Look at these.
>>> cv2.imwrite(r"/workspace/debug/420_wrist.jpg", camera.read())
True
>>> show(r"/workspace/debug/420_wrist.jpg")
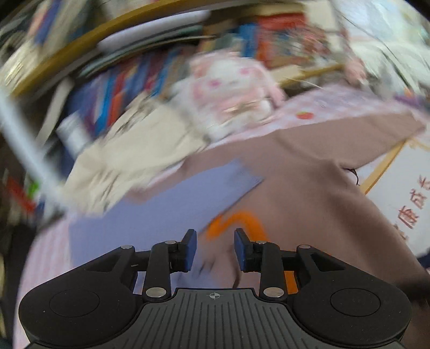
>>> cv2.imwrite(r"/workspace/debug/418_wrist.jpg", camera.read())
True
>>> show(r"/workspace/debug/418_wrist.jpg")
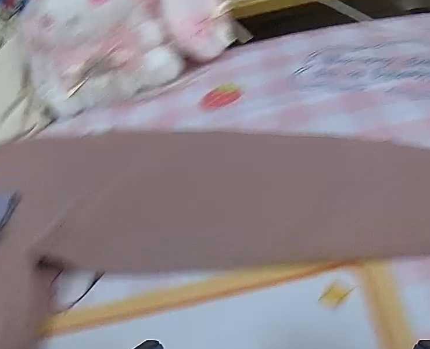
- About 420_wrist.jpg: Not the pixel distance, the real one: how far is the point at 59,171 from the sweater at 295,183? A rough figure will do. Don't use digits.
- Five hundred thirty-four millimetres
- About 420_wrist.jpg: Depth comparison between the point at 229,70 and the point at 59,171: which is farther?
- The point at 59,171
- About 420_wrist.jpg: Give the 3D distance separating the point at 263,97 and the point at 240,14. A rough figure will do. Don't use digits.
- Three hundred forty-four millimetres
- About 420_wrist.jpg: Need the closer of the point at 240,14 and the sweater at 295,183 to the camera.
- The sweater at 295,183
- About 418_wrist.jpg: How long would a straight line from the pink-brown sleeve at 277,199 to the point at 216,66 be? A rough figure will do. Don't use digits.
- Two hundred twenty-seven millimetres
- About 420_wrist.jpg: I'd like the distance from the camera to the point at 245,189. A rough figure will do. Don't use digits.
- Two hundred fifty-three millimetres
